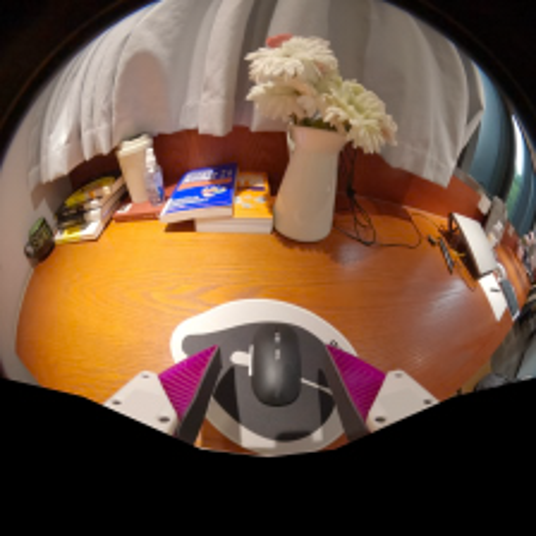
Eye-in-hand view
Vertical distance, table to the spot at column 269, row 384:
3.1 cm
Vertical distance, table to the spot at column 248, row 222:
2.4 cm
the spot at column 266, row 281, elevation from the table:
0.0 cm
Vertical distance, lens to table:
26.4 cm
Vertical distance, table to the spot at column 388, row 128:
25.4 cm
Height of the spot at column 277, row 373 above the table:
3.4 cm
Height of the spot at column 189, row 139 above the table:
13.9 cm
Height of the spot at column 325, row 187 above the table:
11.2 cm
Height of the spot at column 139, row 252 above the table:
0.0 cm
